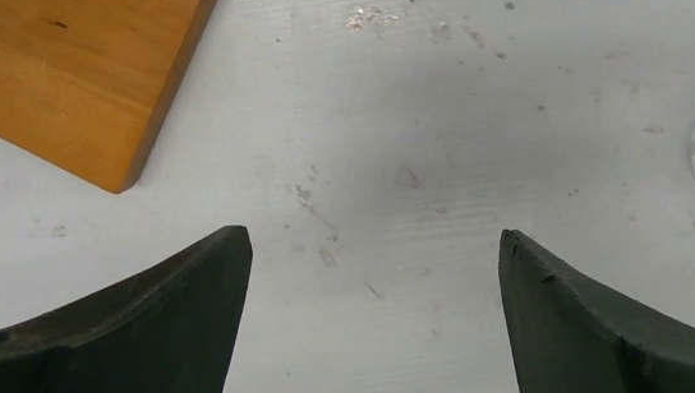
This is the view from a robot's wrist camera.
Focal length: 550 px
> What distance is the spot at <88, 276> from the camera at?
31.3 cm
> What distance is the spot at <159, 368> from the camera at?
9.6 cm
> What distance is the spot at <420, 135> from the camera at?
27.0 cm
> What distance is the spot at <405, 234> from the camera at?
28.5 cm
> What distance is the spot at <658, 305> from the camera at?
28.0 cm
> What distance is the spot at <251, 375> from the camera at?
31.9 cm
